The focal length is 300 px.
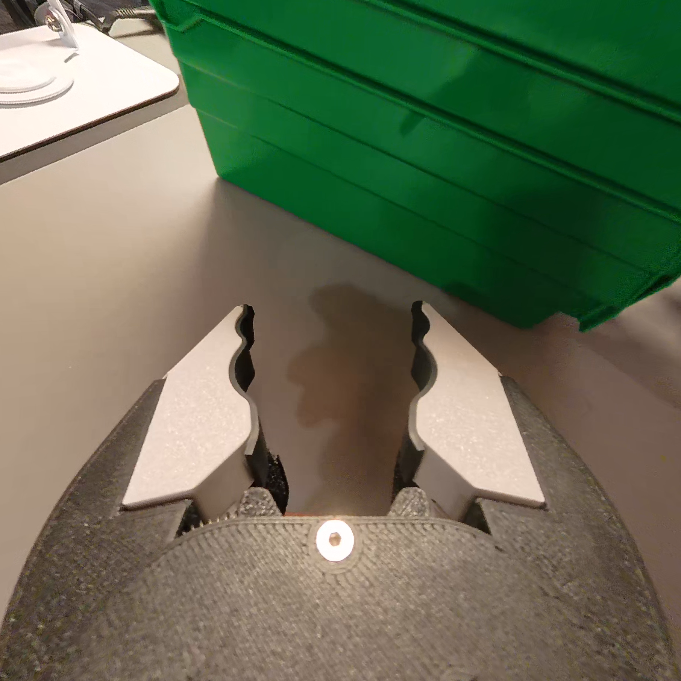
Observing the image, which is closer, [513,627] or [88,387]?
[513,627]

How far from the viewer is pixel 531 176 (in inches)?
5.09

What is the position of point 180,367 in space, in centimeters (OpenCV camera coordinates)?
(-5.0, 0.8, 9.2)

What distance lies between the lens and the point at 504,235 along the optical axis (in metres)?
0.158

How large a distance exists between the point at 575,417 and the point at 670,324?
137mm

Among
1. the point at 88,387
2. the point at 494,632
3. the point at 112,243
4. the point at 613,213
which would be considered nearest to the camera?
the point at 494,632

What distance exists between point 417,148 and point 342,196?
6.0 centimetres

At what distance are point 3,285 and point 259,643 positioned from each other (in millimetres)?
237

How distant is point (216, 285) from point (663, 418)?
0.300 meters

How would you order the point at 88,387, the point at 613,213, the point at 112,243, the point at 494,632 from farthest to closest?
the point at 112,243, the point at 88,387, the point at 613,213, the point at 494,632

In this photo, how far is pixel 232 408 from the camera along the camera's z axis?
79 millimetres

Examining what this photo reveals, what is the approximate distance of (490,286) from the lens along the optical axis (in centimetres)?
19.3

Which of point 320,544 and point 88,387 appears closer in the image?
point 320,544

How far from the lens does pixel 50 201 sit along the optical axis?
20.3 cm

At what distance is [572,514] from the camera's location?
59mm

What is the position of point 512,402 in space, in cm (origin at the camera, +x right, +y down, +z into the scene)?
(4.6, 1.6, 8.2)

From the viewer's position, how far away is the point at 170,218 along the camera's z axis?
0.213 metres

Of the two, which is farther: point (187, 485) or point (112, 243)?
point (112, 243)

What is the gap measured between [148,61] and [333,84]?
0.300 metres

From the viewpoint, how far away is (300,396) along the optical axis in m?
0.169

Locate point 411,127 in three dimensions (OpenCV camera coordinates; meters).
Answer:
(0.032, -0.097, 0.137)

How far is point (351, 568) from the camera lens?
0.157ft

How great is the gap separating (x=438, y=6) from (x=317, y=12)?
0.049 meters
